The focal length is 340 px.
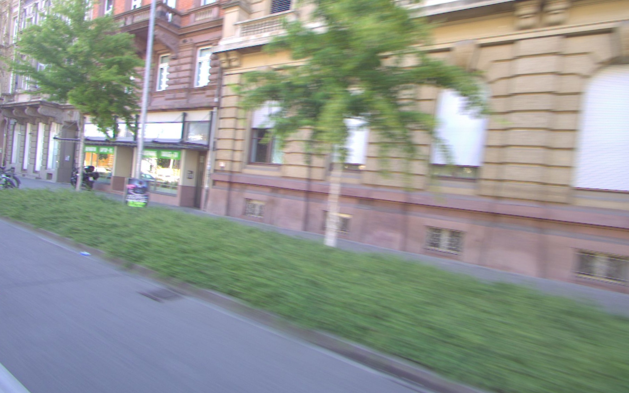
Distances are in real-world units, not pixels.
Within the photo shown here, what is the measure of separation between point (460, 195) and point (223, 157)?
357 inches

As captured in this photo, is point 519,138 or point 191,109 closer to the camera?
point 519,138

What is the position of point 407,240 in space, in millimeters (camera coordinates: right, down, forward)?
(2645, 1208, 9651)

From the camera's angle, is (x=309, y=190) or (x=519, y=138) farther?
(x=309, y=190)

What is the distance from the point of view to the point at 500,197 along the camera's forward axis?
8.60 meters

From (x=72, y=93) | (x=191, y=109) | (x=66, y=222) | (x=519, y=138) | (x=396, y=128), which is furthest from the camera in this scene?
(x=191, y=109)

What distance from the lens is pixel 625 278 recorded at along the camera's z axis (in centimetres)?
723

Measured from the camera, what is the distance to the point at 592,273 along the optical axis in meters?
7.60

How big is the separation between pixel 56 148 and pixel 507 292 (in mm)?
28252

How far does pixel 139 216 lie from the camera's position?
8.47 m

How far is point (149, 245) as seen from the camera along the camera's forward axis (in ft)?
19.9

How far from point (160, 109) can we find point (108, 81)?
586 cm

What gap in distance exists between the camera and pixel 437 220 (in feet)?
30.5

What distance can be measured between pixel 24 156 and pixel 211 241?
2836cm

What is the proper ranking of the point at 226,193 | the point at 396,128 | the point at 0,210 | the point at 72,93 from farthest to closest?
the point at 226,193 → the point at 72,93 → the point at 0,210 → the point at 396,128

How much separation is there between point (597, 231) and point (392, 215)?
466cm

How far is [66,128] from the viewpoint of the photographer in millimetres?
22379

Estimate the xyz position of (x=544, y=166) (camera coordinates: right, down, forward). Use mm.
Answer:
(5495, -686, 8117)

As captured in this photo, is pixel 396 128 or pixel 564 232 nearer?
pixel 396 128

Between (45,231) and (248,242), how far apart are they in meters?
4.96

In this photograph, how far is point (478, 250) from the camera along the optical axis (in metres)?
8.65

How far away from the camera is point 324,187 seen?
37.0 ft

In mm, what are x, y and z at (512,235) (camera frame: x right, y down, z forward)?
(4781, 914, 8169)
